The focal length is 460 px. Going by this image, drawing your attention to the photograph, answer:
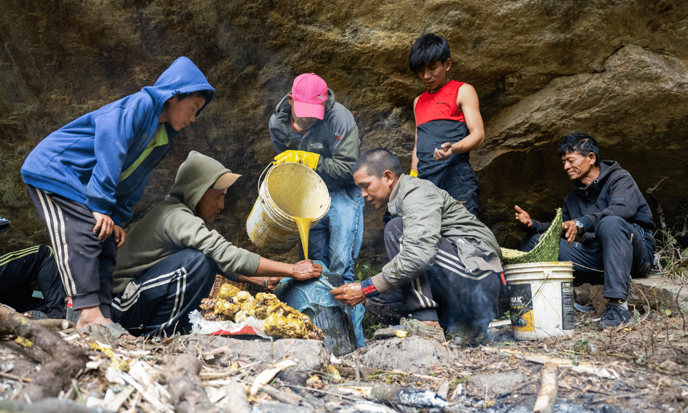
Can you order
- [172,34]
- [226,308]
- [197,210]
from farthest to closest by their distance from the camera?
1. [172,34]
2. [197,210]
3. [226,308]

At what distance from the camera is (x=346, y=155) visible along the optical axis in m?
3.32

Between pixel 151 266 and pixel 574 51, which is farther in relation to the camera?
pixel 574 51

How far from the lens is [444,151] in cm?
307

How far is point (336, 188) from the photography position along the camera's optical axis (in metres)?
3.38

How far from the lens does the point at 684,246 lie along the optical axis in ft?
14.8

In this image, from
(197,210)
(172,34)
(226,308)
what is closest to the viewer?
(226,308)

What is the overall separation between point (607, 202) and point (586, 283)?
74cm

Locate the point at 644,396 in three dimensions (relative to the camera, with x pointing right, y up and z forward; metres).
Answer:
(1.08, -0.68, 1.66)

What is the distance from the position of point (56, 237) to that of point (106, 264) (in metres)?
0.27

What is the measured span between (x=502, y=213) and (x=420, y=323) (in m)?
2.32

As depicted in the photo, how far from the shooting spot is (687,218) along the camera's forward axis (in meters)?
4.28

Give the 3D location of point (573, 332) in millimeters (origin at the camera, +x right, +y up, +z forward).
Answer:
(1379, -759, 2756)

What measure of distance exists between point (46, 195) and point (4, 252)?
2.57 metres

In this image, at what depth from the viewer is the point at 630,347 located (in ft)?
7.04

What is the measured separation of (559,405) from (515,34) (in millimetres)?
2899

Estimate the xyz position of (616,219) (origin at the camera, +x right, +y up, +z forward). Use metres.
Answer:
(1.81, -0.08, 3.05)

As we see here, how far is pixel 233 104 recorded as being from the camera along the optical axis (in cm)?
392

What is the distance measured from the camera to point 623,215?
315 cm

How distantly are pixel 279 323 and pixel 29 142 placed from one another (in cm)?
302

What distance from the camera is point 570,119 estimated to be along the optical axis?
3.85 m

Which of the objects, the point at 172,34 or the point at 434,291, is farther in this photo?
the point at 172,34

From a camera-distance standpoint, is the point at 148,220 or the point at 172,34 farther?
the point at 172,34
